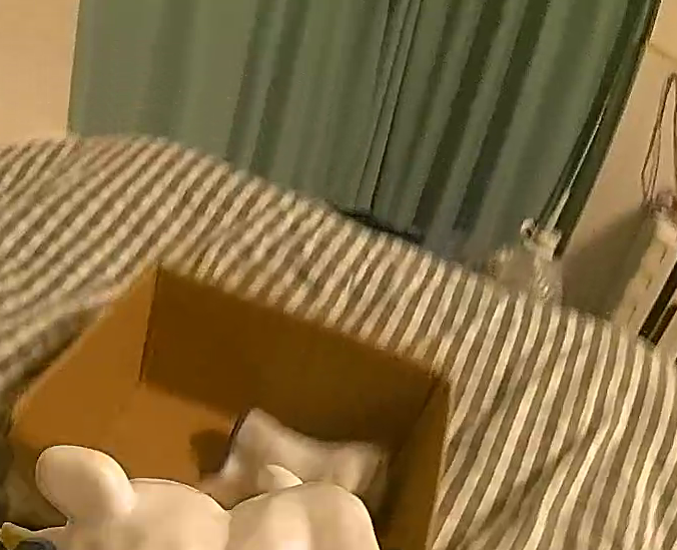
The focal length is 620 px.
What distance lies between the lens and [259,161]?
1.804m

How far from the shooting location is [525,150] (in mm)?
2262

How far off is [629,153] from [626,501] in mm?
1946

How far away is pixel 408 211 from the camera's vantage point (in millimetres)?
2529

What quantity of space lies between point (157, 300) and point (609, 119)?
6.860 ft

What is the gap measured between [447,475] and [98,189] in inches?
15.75

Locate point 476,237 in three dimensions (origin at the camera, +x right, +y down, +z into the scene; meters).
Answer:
(0.540, -0.156, 2.395)

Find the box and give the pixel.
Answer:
(423, 456)

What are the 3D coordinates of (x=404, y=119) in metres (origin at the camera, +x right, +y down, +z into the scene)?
(0.273, -0.616, 2.406)

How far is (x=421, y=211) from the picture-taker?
2506 millimetres

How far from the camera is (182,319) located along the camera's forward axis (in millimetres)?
427

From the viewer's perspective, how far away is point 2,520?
293 millimetres

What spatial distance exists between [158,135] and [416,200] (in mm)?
1380

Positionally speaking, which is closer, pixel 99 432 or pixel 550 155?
pixel 99 432

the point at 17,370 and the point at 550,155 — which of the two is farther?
the point at 550,155

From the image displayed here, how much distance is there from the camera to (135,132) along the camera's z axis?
1.242 metres

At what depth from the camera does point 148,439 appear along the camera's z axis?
1.347 ft

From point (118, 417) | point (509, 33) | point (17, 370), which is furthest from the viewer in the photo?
point (509, 33)
